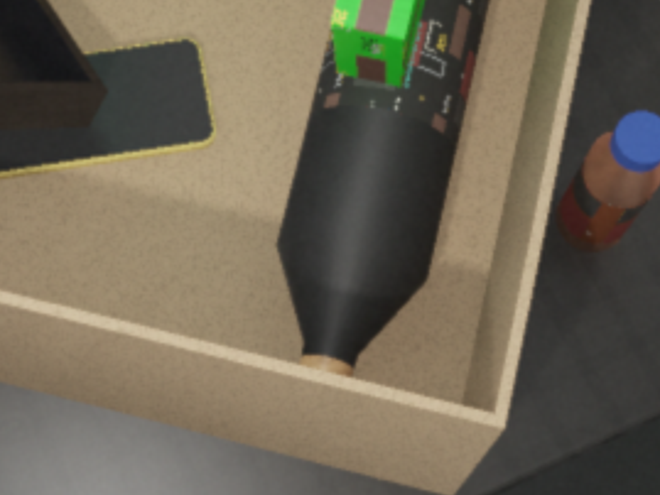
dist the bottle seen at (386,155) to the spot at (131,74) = 185 millimetres.
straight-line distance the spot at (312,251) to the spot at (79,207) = 162 millimetres.
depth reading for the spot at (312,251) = 981 millimetres.
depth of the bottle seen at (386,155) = 990 millimetres.
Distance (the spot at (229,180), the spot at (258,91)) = 61 millimetres.
